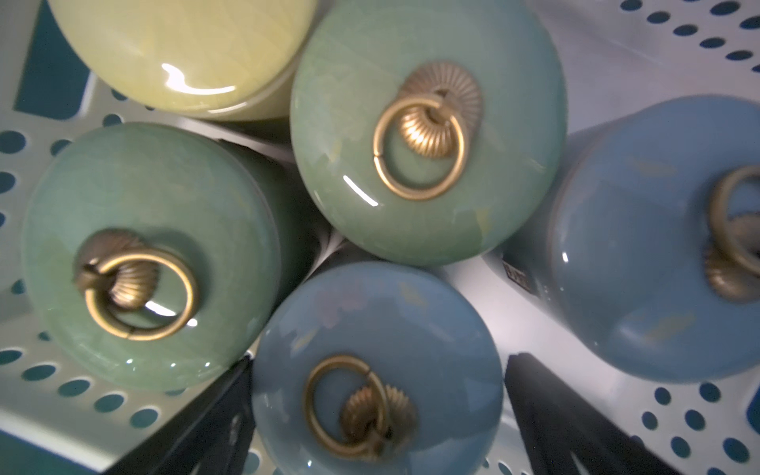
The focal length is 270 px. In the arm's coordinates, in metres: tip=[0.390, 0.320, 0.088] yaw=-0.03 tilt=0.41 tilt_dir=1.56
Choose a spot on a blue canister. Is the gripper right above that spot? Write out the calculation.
Blue canister: at (634, 249)
Where the gripper would land: (380, 379)
Offset right in the image ≈ 0.071 m
Offset up in the image ≈ 0.047 m
Image right, in the arm's axes = (cos(yaw), sin(yaw)) = (cos(-0.03), sin(-0.03)) = (1.000, -0.030)
Image up, in the arm's axes = (-sin(yaw), cos(yaw)) = (0.030, 1.000)
Move = offset right × image right + offset up × image up = 0.071 × (1.000, -0.030) + 0.047 × (0.030, 1.000) = (0.072, 0.045) m
Target = tip + move = (0.390, 0.320) + (0.072, 0.045) = (0.462, 0.365) m
Length of the move = √(0.072² + 0.045²) = 0.085 m
Lined up (within 0.02 m)? 0.085 ≥ 0.02, so no
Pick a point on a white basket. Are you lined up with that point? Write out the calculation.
White basket: at (631, 65)
Where the gripper would land: (380, 379)
Offset right in the image ≈ 0.142 m
Offset up in the image ≈ 0.136 m
Image right, in the arm's axes = (cos(yaw), sin(yaw)) = (cos(-0.03), sin(-0.03)) = (1.000, -0.030)
Image up, in the arm's axes = (-sin(yaw), cos(yaw)) = (0.030, 1.000)
Move = offset right × image right + offset up × image up = 0.142 × (1.000, -0.030) + 0.136 × (0.030, 1.000) = (0.146, 0.132) m
Target = tip + move = (0.390, 0.320) + (0.146, 0.132) = (0.536, 0.452) m
Length of the move = √(0.146² + 0.132²) = 0.197 m
Lined up (within 0.02 m)? 0.197 ≥ 0.02, so no
